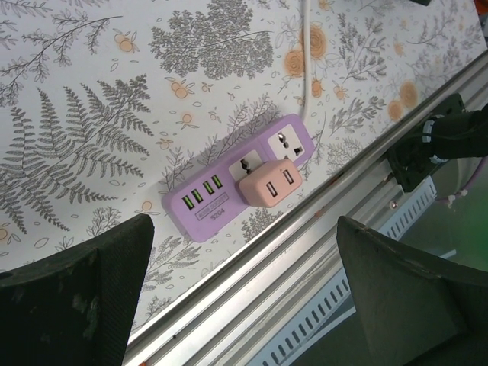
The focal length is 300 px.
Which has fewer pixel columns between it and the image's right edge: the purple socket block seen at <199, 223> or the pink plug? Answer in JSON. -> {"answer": "the pink plug"}
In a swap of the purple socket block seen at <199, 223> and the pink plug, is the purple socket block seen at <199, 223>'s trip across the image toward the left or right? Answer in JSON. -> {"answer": "right"}
